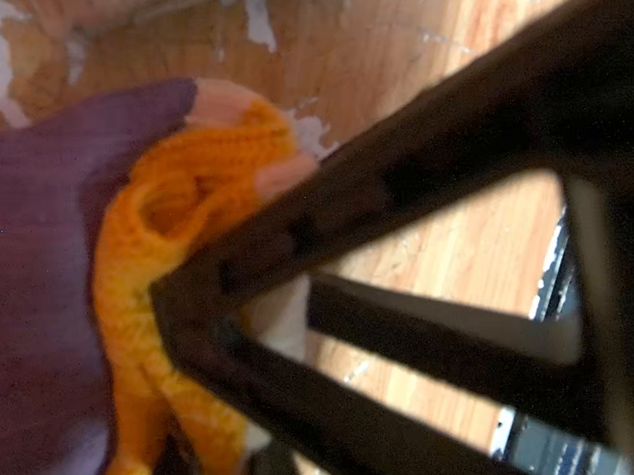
proximity winner the spot at [423, 33] vs the spot at [121, 236] ... The spot at [121, 236].
range to the spot at [194, 20] ... 75 mm.
deeper of the spot at [411, 41] and the spot at [123, 389] ... The spot at [411, 41].
sensor-to-spot at [4, 89] distance ... 60 mm.
the spot at [341, 82] z distance from camera ... 100 mm.
